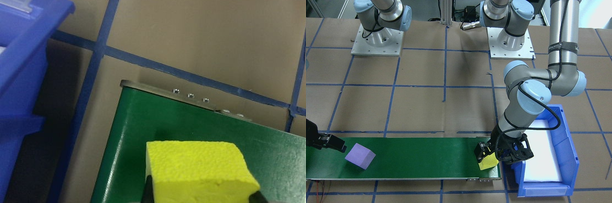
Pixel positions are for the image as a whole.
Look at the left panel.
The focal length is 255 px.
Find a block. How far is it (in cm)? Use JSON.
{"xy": [200, 185], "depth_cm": 13.2}
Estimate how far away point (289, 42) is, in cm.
32.3
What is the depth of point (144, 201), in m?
0.120
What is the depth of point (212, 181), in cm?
13.2
